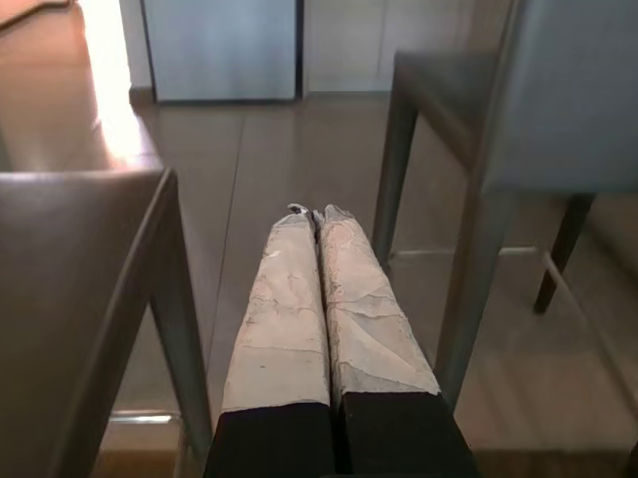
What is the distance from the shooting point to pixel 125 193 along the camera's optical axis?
0.44 meters

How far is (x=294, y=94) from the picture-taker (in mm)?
2315

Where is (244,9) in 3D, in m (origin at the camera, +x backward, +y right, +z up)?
(-2.085, -0.304, 0.920)

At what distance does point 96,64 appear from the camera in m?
2.77

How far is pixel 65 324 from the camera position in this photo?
0.31 m

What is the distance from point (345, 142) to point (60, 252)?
1677 mm

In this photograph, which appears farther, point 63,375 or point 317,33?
point 317,33

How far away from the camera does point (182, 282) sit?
52.9 centimetres

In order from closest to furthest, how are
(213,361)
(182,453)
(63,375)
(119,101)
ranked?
(63,375) < (182,453) < (213,361) < (119,101)

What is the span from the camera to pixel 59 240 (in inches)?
14.98

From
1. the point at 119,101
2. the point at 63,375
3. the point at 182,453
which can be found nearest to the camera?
the point at 63,375

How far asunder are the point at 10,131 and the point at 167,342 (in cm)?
187.1

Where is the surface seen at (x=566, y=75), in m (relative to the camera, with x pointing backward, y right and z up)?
(-0.495, 0.222, 0.147)

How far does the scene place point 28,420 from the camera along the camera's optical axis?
0.825 feet

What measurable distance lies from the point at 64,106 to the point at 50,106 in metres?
0.07

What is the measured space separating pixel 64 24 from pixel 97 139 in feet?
7.12

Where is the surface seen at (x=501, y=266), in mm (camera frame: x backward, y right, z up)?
(-1364, 461, -72)

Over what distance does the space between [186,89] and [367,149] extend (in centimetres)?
89.3

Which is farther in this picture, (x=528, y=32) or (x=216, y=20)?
(x=216, y=20)

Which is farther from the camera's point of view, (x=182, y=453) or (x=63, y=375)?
(x=182, y=453)

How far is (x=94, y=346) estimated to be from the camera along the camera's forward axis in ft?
0.98

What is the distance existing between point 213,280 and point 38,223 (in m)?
0.88

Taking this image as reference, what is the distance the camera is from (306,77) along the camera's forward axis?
238.2 centimetres
